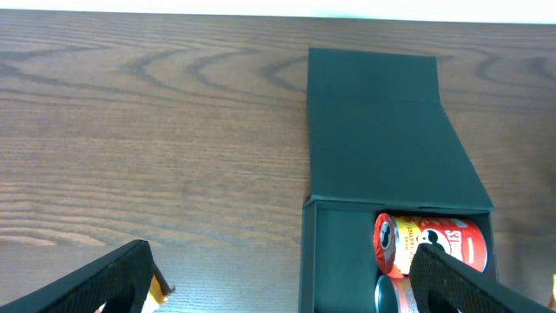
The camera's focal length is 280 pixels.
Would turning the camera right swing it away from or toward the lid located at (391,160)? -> toward
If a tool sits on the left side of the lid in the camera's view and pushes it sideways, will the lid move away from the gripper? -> yes
